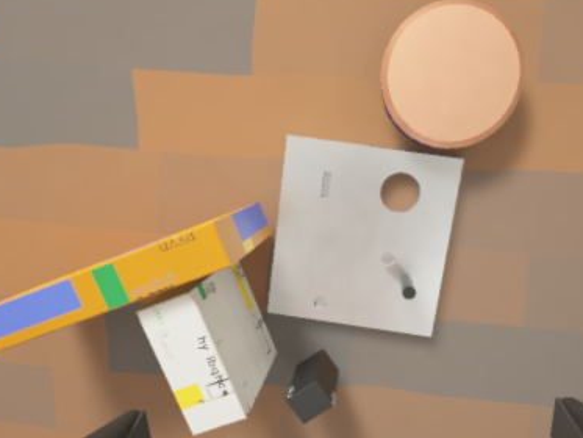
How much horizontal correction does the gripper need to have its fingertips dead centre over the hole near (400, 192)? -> About 3.7 cm
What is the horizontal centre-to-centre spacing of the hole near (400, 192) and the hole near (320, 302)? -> About 9.4 cm
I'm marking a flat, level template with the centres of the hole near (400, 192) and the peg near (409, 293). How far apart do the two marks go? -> About 6.0 cm
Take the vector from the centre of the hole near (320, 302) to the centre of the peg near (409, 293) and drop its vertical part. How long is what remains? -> About 6.2 cm
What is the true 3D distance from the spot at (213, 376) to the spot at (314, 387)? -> About 7.1 cm
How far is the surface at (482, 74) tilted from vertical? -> About 90 deg
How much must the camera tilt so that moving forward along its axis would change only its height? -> About 11 deg
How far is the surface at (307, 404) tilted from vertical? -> About 90 deg
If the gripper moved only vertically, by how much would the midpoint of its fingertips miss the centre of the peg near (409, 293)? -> About 4.4 cm
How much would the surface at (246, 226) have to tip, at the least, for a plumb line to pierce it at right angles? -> About 90 deg
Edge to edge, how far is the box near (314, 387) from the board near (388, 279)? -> About 2.4 cm
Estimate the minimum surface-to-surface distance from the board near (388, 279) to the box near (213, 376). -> About 0.7 cm
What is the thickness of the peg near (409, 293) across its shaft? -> About 0.9 cm
